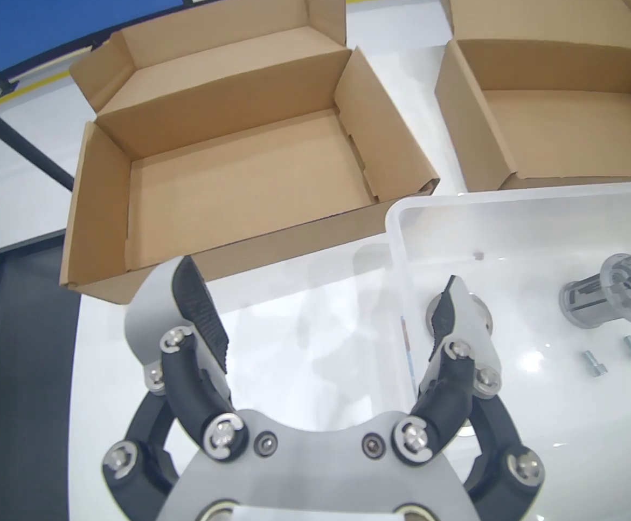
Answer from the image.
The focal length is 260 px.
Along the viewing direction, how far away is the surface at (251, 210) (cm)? 30.0 centimeters
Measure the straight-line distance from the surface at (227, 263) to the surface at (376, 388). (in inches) 7.0 inches
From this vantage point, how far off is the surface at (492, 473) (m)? 0.064 meters
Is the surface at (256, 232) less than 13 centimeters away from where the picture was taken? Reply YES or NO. NO
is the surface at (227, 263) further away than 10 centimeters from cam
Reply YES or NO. YES
